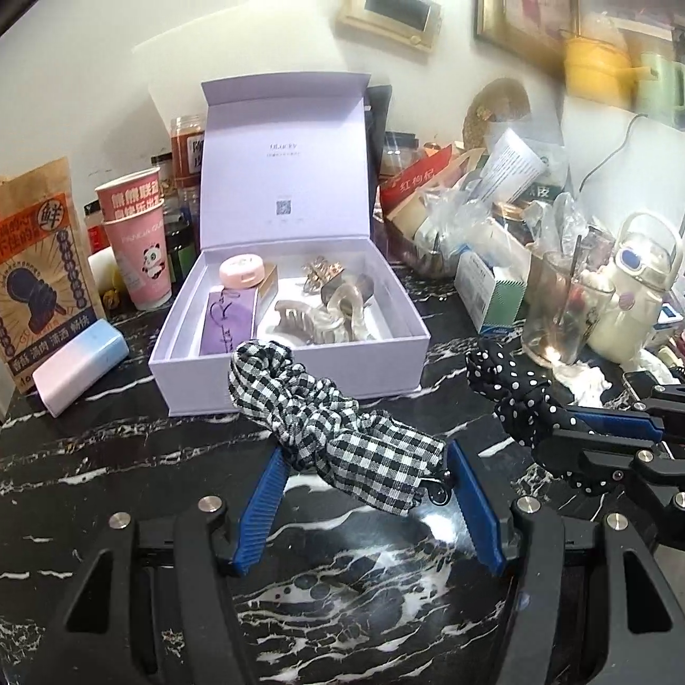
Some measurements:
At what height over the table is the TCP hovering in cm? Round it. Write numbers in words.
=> ten centimetres
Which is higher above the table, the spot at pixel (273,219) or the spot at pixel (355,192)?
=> the spot at pixel (355,192)
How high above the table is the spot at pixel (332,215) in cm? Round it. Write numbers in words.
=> nine centimetres
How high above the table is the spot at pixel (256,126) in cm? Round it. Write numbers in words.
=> twenty-one centimetres
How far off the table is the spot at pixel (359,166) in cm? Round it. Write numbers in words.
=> fifteen centimetres
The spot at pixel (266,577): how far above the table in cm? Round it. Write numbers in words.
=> zero centimetres
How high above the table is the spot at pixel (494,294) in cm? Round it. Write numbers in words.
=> five centimetres
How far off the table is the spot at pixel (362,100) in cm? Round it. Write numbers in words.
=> twenty-five centimetres
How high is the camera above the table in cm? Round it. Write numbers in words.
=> twenty-one centimetres
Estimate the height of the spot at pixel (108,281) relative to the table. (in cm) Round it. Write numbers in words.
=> three centimetres
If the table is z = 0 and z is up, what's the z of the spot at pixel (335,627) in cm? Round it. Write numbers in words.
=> zero centimetres
